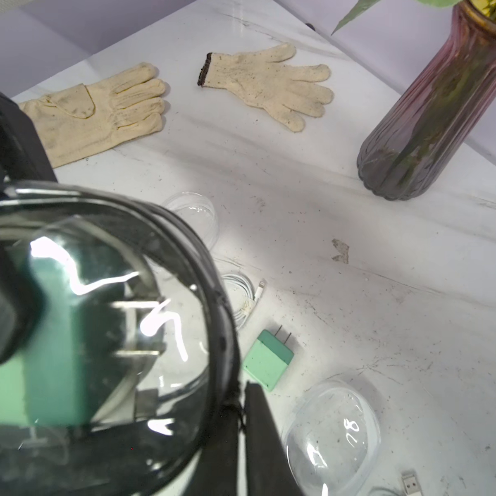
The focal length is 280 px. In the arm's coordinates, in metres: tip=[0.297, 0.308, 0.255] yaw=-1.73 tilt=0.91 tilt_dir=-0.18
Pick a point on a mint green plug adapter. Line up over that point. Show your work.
Mint green plug adapter: pixel (269, 357)
Where the gripper would land: (239, 401)
Gap right in the image ≈ 0.038 m
Gap up in the image ≈ 0.030 m
Image right, in the arm's axes = (cos(yaw), sin(yaw)) = (cos(-1.73), sin(-1.73)) = (-0.159, -0.987)
Image up, in the arm's axes = (-sin(yaw), cos(yaw)) = (0.987, -0.159)
Move = gap right × image right + gap up × image up = 0.038 × (-0.159, -0.987) + 0.030 × (0.987, -0.159) = (0.024, -0.042) m
Target = tip + move = (0.297, 0.308) + (0.024, -0.042) = (0.321, 0.266) m
Length of the move = √(0.024² + (-0.042)²) = 0.048 m
Lined up already (within 0.02 m)? 0.048 ≥ 0.02, so no
